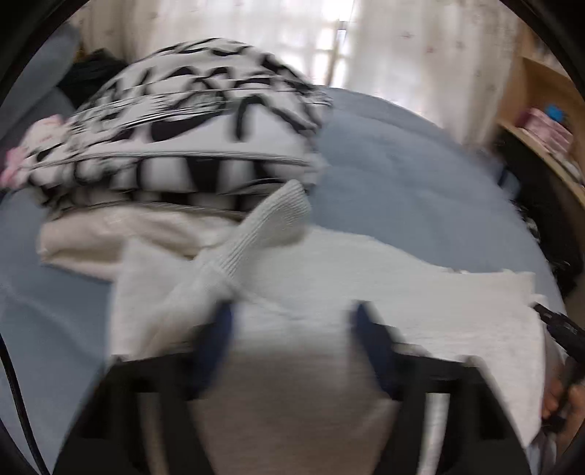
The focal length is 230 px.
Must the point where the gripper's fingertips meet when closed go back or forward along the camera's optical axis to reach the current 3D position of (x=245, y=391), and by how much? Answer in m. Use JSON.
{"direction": "back", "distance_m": 0.036}

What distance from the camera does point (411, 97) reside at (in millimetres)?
814

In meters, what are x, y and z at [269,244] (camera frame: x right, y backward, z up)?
(-0.013, -0.139, 0.002)

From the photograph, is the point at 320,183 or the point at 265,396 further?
the point at 320,183

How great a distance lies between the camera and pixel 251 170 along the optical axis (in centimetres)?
12.3

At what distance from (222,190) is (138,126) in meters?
0.087

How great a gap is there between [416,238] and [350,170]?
0.150m

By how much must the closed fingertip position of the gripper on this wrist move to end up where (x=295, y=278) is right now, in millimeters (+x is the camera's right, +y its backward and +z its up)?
(3, -5, 16)

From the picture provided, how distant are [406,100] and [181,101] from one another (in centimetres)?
113.9

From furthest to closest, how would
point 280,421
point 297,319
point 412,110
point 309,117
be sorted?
point 412,110 > point 309,117 > point 297,319 > point 280,421

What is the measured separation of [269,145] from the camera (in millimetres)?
125

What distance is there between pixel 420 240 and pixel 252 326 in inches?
9.67

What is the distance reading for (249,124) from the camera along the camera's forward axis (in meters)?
0.129

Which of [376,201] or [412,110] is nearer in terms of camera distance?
[376,201]

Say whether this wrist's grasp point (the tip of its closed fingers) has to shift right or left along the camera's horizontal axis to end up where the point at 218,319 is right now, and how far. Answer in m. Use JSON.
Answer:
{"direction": "left", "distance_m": 0.031}

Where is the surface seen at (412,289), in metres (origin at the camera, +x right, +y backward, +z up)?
(0.087, -0.142, -0.030)

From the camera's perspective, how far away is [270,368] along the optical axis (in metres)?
0.102

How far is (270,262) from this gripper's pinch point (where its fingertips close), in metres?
0.029

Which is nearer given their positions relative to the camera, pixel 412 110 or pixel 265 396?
pixel 265 396

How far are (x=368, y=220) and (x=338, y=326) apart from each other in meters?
0.182

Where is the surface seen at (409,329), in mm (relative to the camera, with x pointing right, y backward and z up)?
(75, -121, -52)

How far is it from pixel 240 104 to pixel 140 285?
0.487ft

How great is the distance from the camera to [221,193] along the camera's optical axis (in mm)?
130

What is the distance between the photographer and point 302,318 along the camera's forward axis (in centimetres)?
12.0

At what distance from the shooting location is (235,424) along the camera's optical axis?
85mm

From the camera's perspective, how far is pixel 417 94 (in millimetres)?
797

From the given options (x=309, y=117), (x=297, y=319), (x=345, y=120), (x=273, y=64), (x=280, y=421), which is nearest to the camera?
(x=280, y=421)
